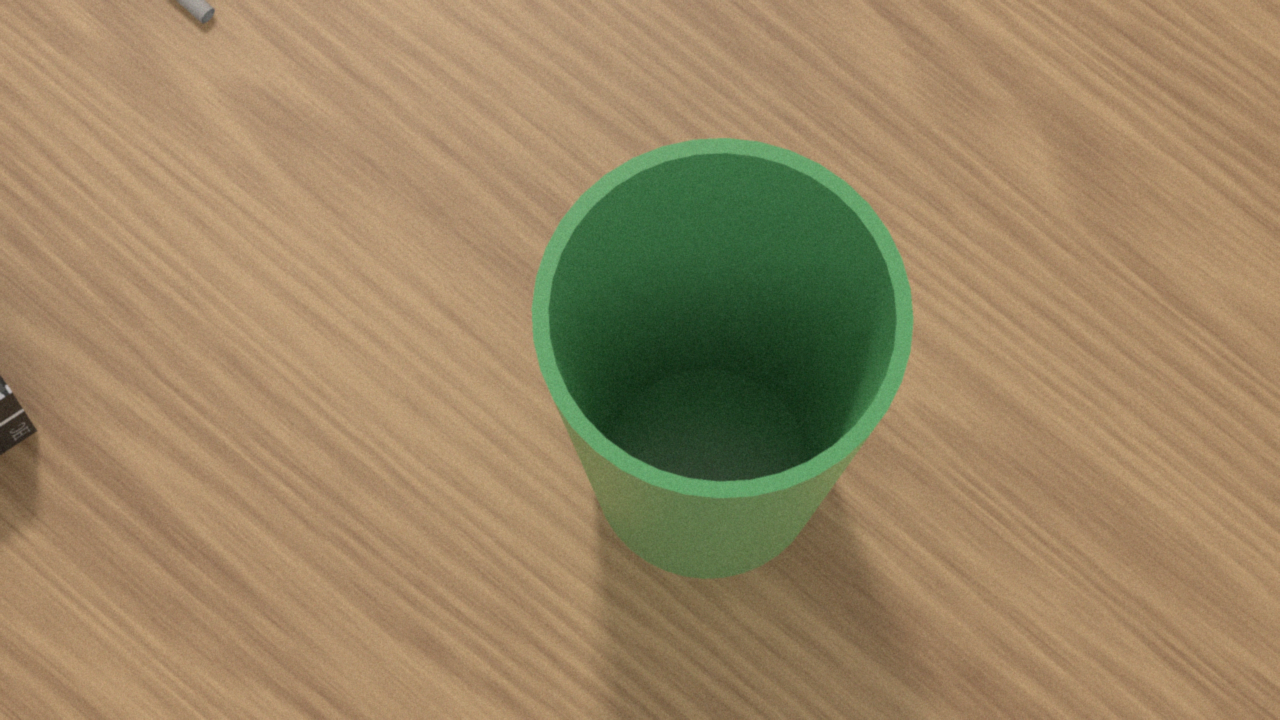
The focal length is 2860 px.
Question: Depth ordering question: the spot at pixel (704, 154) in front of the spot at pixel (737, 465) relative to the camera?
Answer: Yes.

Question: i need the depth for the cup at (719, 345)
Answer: 59.2 cm.

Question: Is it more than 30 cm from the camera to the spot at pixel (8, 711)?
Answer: Yes.

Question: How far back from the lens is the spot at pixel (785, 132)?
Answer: 62.5 cm.

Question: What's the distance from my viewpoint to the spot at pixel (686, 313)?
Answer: 57.8 cm.

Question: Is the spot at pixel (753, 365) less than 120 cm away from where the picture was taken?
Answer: Yes.

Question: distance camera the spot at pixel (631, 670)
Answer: 58.7 cm.

